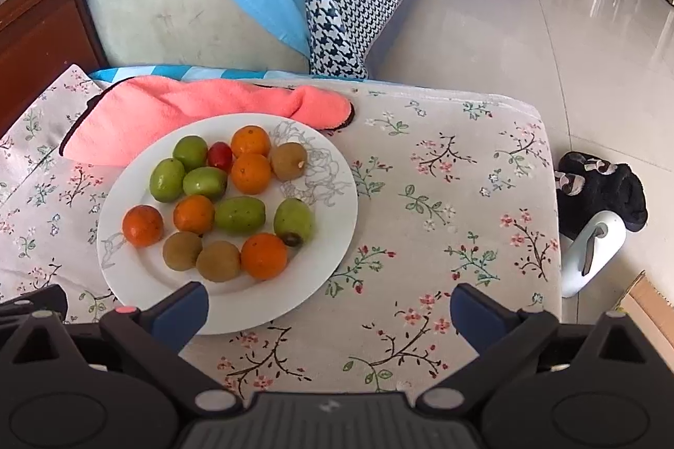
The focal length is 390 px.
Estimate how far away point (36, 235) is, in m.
0.285
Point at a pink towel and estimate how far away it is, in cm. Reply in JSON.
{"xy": [139, 109], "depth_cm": 34.9}
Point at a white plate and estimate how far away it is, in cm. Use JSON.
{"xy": [139, 276], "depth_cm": 24.7}
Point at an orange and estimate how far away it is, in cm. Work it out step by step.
Position in the image: (262, 250)
Edge pixels: (241, 256), (287, 256)
Size in pixels = 287 - 241 = 46 px
Physical size: about 3.0 cm
Distance = focal length * physical size / size in pixels = 390 * 3.0 / 46 = 25.4 cm
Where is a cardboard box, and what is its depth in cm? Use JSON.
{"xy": [647, 300], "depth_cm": 49.2}
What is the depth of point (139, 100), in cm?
35.4
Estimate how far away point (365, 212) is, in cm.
29.2
